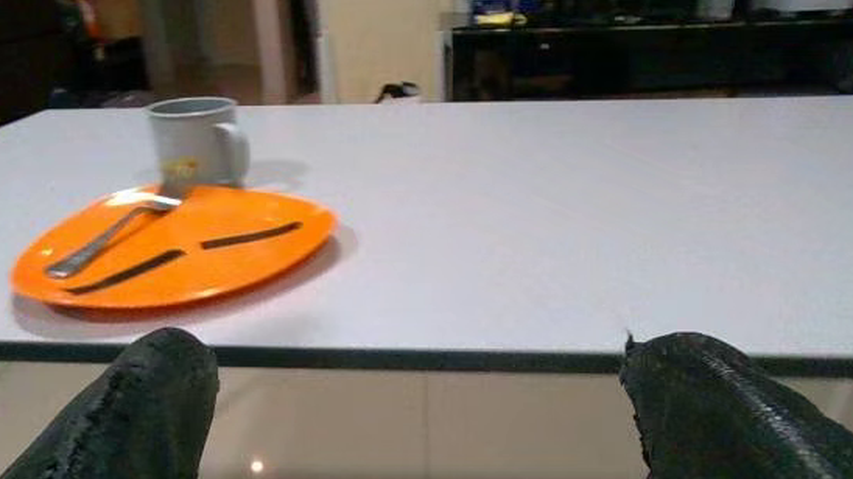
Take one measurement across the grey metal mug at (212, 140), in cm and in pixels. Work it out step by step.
Physical size ≈ 7.6 cm
Edges: (156, 151), (244, 135)
Apparent size = √((244 - 156)² + (151 - 135)²) = 89 px
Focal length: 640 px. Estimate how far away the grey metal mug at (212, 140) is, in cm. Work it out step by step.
Distance = focal length × physical size / apparent size = 640 × 7.6 / 89 = 54.7 cm
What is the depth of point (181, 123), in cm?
52.4
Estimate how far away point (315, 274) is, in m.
0.41
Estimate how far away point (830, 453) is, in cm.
6.4
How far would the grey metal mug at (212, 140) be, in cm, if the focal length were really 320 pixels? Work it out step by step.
Distance = focal length × physical size / apparent size = 320 × 7.6 / 89 = 27.3 cm
